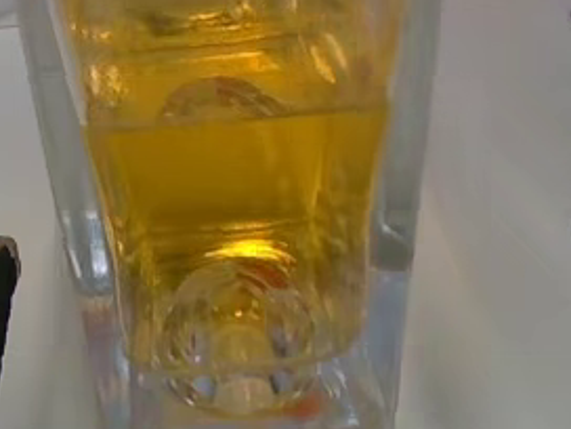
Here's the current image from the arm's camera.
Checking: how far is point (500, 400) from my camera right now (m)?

I'd say 0.157 metres.

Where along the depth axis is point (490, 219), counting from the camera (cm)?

Estimated at 20.1 centimetres.

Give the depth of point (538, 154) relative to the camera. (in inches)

Maybe 8.8 inches.

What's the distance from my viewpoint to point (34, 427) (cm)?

That's 15.0 centimetres.

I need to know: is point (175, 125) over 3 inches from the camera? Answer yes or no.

yes

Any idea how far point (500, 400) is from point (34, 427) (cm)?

Somewhere around 8.6 centimetres.

